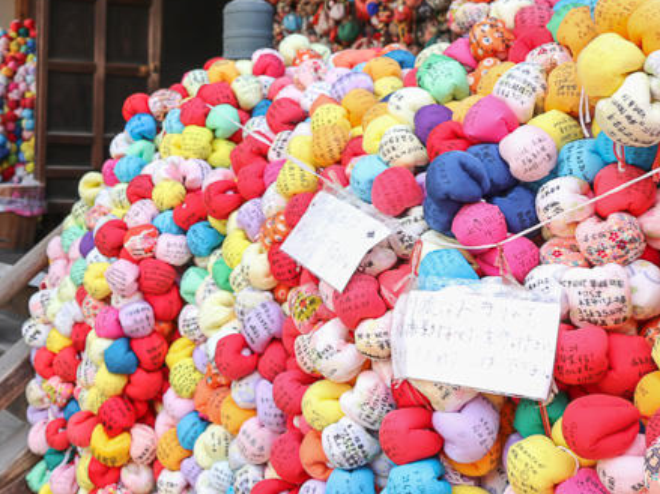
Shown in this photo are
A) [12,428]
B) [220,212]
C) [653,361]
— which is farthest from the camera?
[12,428]

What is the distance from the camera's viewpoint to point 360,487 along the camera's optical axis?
44.9 inches

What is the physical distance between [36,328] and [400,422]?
1151mm

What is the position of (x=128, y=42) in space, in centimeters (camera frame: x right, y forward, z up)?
(-115, 465, 117)

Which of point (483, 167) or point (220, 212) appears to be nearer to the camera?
point (483, 167)

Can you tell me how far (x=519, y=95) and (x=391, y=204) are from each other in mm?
221

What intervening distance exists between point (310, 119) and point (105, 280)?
54cm

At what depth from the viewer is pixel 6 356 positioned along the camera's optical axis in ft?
6.61

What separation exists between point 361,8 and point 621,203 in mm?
2691

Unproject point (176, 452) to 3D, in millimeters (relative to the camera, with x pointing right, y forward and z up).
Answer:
(-282, 1546, -372)

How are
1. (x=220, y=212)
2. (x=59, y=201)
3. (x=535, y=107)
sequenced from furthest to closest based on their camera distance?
(x=59, y=201) → (x=220, y=212) → (x=535, y=107)

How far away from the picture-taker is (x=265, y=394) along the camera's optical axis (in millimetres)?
1326

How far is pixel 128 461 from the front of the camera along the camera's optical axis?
1618 mm

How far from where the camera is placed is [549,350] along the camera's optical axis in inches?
38.2

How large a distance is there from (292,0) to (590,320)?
3.39m

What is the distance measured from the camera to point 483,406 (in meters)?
1.05

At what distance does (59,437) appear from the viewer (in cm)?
180

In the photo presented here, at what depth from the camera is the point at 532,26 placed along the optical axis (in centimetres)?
131

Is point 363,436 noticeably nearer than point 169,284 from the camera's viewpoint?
Yes

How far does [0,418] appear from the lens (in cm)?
273

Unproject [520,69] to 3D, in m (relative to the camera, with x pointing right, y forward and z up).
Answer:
(0.25, 1.18, 0.24)

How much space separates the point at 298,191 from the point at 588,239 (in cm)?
49

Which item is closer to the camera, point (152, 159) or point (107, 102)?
point (152, 159)
